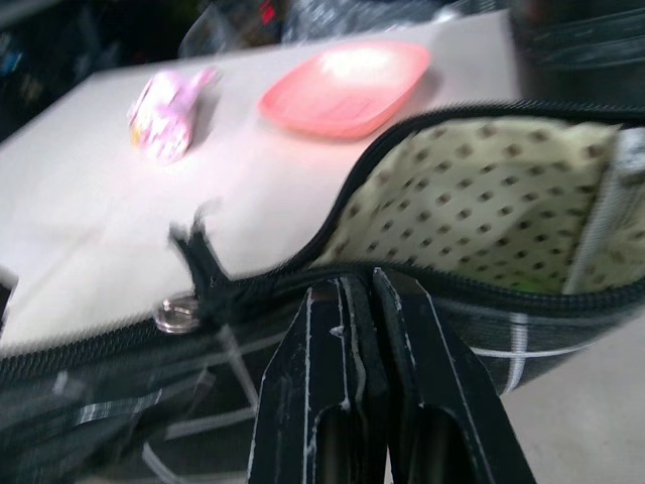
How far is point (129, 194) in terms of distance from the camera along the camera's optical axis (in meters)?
0.413

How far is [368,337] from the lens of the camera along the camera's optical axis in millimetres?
70

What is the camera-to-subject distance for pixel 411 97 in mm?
387

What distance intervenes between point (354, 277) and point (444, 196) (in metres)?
0.075

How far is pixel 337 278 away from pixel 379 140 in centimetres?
6.0

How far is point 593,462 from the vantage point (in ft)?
0.506

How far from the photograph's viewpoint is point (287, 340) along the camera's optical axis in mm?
70

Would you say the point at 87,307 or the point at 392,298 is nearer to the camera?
the point at 392,298

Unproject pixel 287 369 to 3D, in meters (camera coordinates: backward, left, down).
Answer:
(-0.064, 0.005, 0.020)

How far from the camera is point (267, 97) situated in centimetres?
42.3

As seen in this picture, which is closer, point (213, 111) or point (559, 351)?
point (559, 351)

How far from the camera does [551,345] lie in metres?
0.111

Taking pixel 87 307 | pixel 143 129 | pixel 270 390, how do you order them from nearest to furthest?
pixel 270 390
pixel 87 307
pixel 143 129

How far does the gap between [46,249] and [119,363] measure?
360 mm

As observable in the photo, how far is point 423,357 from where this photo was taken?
6.3cm

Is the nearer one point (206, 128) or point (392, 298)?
point (392, 298)

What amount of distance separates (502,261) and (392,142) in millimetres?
75

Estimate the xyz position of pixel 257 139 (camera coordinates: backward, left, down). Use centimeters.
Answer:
(-42.0, 6.4, -10.8)

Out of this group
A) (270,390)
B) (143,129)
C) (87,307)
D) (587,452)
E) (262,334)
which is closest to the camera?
(270,390)

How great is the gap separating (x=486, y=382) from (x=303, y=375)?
2.8 centimetres

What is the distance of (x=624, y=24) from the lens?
24.6 centimetres

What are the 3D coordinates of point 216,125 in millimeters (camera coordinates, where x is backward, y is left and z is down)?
(-469, 121, -138)
